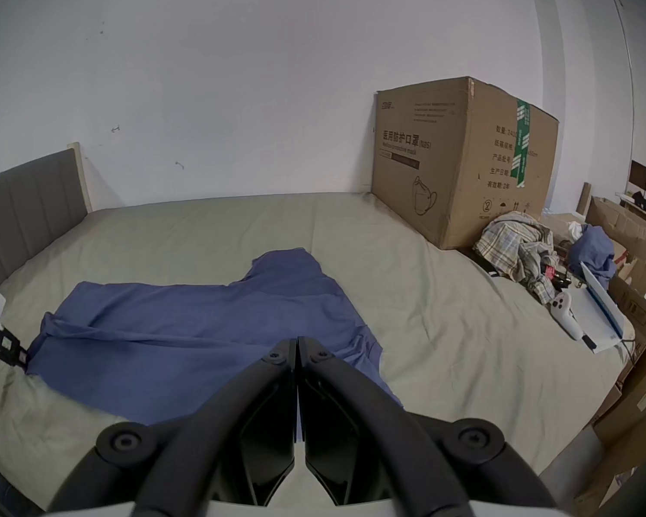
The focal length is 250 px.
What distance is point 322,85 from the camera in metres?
0.904

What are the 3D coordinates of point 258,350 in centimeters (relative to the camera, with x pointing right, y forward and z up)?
(-9.9, 36.6, -14.7)

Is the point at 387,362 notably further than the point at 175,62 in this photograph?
No

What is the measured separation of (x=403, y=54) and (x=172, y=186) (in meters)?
1.296

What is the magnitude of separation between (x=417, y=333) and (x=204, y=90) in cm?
116.0

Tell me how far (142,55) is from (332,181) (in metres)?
1.127

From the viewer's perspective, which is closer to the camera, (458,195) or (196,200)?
(458,195)

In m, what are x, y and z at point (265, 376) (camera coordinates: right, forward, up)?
(-0.019, 0.077, -0.041)

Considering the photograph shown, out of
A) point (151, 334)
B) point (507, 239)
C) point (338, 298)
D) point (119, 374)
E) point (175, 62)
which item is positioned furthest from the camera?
point (175, 62)

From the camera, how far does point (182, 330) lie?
378mm

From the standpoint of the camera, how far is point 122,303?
0.404 metres

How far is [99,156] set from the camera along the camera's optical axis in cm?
80.1

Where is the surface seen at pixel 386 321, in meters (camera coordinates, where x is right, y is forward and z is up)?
(0.117, 0.437, -0.116)

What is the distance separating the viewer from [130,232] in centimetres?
69.4

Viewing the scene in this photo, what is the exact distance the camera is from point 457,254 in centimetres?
66.6

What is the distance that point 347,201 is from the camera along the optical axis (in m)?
1.035

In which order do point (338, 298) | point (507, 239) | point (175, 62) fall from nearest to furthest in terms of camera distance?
point (338, 298), point (507, 239), point (175, 62)

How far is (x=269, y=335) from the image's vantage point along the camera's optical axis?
397 millimetres

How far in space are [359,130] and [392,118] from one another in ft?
0.681

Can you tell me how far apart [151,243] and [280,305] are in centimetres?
49.9

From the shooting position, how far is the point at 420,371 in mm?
342

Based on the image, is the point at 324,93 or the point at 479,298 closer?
the point at 479,298

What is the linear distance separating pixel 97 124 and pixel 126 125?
191 mm
